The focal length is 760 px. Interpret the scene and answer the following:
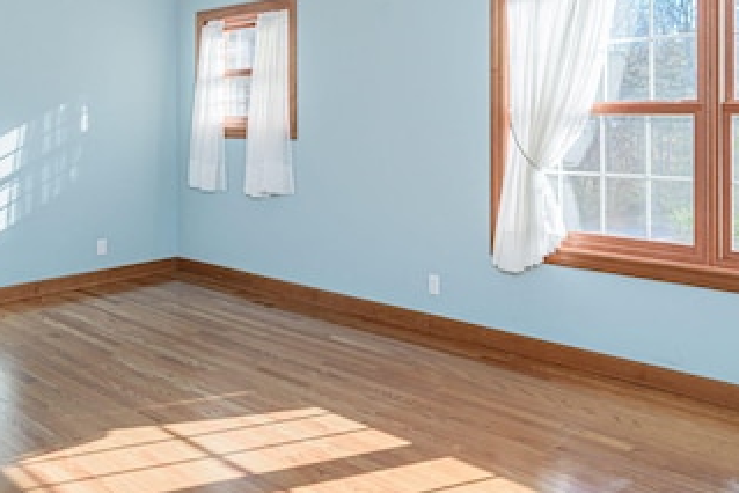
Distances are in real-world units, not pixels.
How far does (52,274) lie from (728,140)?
492 centimetres

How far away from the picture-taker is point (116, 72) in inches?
247

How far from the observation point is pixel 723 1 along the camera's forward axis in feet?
11.2

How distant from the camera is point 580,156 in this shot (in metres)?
4.09

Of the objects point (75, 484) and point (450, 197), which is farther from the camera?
point (450, 197)

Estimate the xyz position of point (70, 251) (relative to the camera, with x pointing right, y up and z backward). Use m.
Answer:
(-2.36, -0.02, -6.12)

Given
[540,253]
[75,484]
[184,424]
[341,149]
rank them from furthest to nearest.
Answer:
[341,149]
[540,253]
[184,424]
[75,484]

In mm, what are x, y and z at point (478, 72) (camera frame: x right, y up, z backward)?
(643, 1025, -4380)

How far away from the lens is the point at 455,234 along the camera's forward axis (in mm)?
4642

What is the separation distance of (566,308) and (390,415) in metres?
1.21

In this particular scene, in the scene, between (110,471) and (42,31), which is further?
(42,31)

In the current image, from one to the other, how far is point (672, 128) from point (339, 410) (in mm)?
2138

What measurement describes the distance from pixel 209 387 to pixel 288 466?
1031 mm

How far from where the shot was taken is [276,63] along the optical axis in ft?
18.5

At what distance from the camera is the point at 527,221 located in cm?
413

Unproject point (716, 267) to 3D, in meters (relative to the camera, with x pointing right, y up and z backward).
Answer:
(1.67, -0.10, -3.60)

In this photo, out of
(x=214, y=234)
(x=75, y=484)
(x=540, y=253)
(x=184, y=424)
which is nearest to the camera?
(x=75, y=484)

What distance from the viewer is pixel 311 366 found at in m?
4.28

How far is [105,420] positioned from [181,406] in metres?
0.35

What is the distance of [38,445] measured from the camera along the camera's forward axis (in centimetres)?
331

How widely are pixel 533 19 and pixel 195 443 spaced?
2.72 m

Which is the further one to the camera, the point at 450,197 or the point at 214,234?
the point at 214,234

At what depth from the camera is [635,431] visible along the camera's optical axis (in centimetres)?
332
